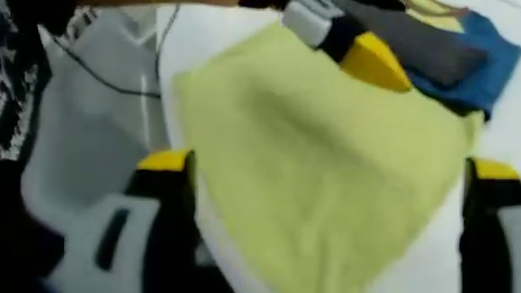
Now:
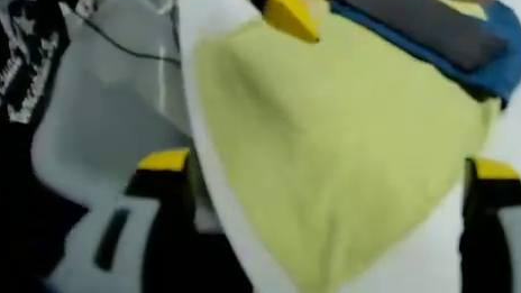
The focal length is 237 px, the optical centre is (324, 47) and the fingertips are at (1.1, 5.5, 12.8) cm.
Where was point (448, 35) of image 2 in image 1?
[424, 52]
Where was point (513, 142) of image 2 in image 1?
[501, 150]
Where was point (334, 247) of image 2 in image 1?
[329, 263]
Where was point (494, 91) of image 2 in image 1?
[476, 104]
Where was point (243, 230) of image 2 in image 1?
[235, 260]
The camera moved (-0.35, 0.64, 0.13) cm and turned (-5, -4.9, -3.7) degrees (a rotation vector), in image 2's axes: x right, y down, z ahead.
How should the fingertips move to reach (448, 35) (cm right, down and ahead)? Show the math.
Match in image 1: (424, 52)
Lens distortion: too large to triangulate
Estimated depth ≈ 26.7 cm
Right of the camera ≈ 15.5 cm
Down from the camera ≈ -1.5 cm
Offset = (right, down, depth) - fingertips = (15.5, -1.5, 26.7) - (1.1, 5.5, 12.8) = (14.4, -7.0, 13.9) cm
Between the fingers? no
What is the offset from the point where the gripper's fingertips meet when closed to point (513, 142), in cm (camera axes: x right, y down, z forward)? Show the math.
Match in image 1: (501, 150)
Lens distortion: too large to triangulate
Estimated depth ≈ 15.4 cm
Right of the camera ≈ 17.5 cm
Down from the camera ≈ 8.8 cm
Offset = (right, down, depth) - fingertips = (17.5, 8.8, 15.4) - (1.1, 5.5, 12.8) = (16.4, 3.3, 2.6) cm
Between the fingers? no
